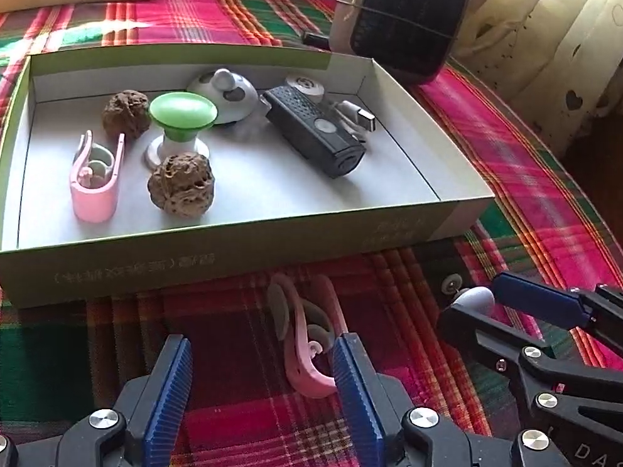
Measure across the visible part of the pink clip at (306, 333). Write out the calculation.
Real span ≈ 2.6 cm
Opposite edges: (280, 340), (346, 323)
Apparent span = √((346 − 280)² + (340 − 323)²) = 68 px
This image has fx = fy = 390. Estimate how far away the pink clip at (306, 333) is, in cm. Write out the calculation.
Depth = focal length × real span / apparent span = 390 × 2.6 / 68 = 14.9 cm
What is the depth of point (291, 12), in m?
0.41
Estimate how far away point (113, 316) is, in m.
0.14
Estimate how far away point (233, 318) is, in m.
0.15
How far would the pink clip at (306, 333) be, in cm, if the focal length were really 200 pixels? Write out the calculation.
Depth = focal length × real span / apparent span = 200 × 2.6 / 68 = 7.6 cm
